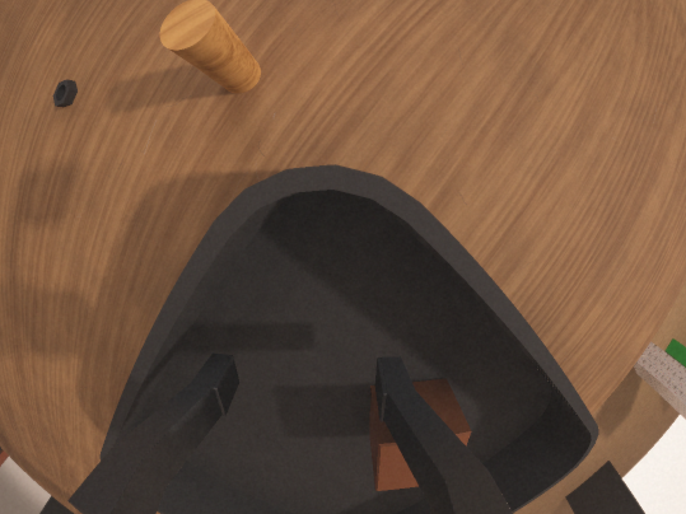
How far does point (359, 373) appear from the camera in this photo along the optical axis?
0.155 metres

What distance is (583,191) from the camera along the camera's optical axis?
13.2 centimetres

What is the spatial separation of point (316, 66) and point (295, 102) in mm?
20

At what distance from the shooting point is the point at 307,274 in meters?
0.139

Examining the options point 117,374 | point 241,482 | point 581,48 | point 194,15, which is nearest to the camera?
point 194,15

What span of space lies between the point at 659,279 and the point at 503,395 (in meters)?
0.185

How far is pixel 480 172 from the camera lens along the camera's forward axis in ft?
0.427

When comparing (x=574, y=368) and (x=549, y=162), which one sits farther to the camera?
(x=574, y=368)

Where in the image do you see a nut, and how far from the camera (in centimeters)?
[69,93], 10.3 centimeters

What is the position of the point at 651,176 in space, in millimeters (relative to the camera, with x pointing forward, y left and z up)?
(127, -228, 65)

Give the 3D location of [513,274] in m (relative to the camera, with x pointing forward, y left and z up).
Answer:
(0.144, -0.095, -0.008)

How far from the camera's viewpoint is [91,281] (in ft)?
0.464

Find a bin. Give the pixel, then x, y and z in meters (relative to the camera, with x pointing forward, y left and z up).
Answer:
(320, 369), at (0.154, 0.013, -0.062)

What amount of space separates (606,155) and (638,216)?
0.194 ft

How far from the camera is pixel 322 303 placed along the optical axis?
0.471ft

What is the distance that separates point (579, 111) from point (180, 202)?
22.9 centimetres

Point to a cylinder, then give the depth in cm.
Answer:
(210, 45), 6.9 cm

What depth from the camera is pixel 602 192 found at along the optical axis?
0.132 m

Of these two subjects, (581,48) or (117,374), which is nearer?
(581,48)

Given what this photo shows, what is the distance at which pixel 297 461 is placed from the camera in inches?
6.98
